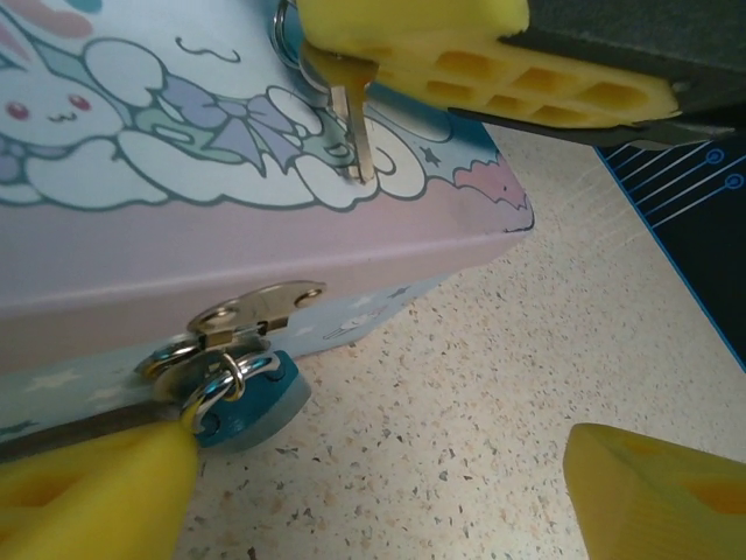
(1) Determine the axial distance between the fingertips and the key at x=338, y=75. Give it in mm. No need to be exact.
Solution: about 17 millimeters
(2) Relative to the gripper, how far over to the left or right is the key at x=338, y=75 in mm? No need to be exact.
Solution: left by 7 millimeters
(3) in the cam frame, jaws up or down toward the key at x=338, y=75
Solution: up
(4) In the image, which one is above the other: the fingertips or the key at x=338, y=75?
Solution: the key at x=338, y=75
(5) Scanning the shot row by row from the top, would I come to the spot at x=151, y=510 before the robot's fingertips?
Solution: no
